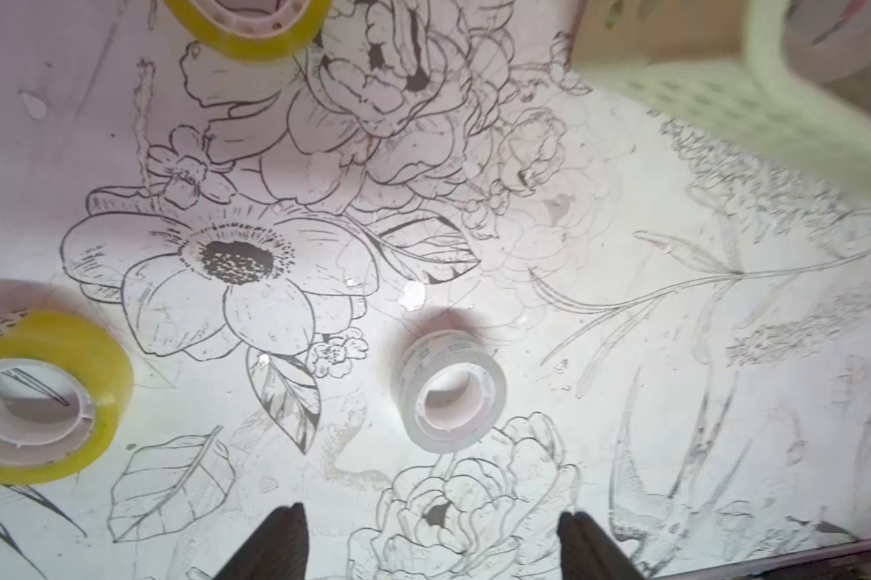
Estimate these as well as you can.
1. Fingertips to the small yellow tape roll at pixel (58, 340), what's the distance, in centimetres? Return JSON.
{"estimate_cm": 12.5}
